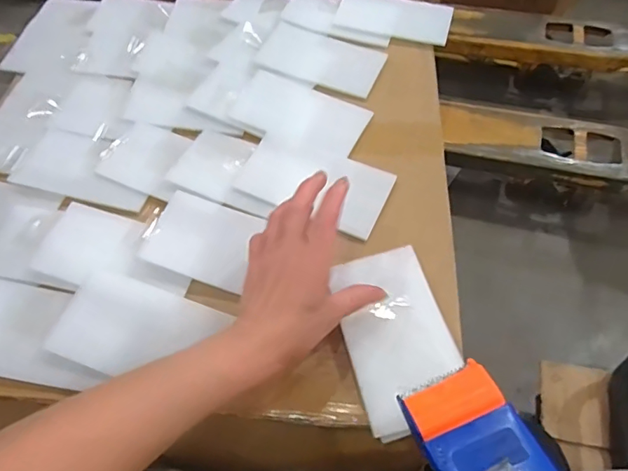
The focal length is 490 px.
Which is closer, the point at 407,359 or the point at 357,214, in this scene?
the point at 407,359

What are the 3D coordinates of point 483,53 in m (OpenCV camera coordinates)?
(0.457, -0.489, 1.306)

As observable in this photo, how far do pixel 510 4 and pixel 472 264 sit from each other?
2.927 feet

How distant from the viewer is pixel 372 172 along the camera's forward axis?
1.601 ft

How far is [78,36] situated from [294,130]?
1.147ft

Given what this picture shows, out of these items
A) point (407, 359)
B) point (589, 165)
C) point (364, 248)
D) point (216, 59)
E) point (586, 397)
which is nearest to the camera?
point (407, 359)

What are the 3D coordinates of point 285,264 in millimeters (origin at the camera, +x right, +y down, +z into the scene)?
(-20, 21, 347)

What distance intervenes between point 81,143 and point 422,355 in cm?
41.4

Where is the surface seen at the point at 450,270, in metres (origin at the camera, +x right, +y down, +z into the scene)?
(0.120, 0.031, 0.429)

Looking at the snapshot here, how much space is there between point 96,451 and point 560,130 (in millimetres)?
1159

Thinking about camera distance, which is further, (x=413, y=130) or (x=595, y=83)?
(x=595, y=83)

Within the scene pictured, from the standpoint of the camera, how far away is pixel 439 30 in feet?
2.009

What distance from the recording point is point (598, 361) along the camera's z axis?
92.5 cm

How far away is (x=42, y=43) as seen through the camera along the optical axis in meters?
0.646

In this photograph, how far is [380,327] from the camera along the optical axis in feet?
1.271

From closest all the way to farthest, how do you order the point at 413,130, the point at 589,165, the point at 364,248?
the point at 364,248 < the point at 413,130 < the point at 589,165

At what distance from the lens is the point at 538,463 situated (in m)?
0.265

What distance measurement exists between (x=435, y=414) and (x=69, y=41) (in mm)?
633

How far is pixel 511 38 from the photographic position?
51.33 inches

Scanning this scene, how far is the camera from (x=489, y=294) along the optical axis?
104.4 centimetres

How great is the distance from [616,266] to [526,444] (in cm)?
96.9

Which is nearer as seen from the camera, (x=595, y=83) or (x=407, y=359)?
(x=407, y=359)

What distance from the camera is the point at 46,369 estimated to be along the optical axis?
0.396m
